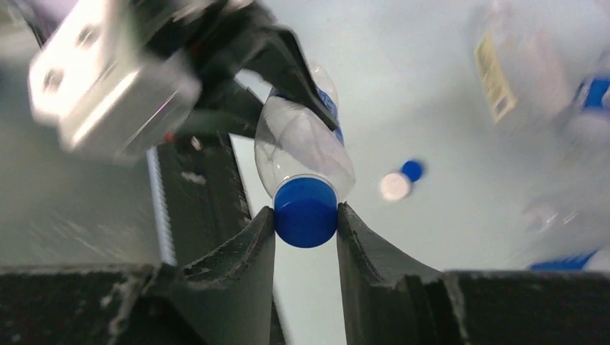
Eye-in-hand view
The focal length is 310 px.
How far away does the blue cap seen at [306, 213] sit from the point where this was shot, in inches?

5.3 in

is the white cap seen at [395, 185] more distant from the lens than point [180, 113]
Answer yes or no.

Yes

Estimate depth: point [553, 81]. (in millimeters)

428 mm

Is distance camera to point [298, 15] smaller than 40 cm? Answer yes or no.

No

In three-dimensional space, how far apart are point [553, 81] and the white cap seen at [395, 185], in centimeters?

26.4 cm

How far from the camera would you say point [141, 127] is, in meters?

0.102 m

